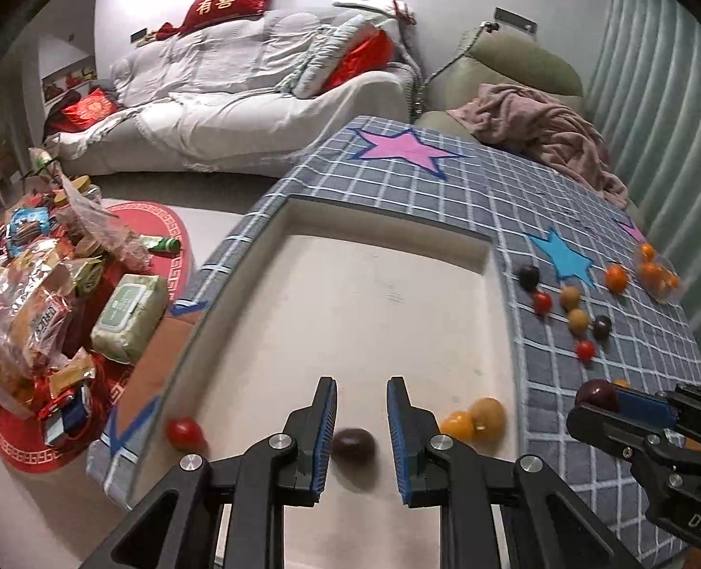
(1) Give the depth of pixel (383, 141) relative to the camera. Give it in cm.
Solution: 50.9
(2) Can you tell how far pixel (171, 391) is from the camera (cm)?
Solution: 14.1
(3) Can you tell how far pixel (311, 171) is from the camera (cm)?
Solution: 38.6
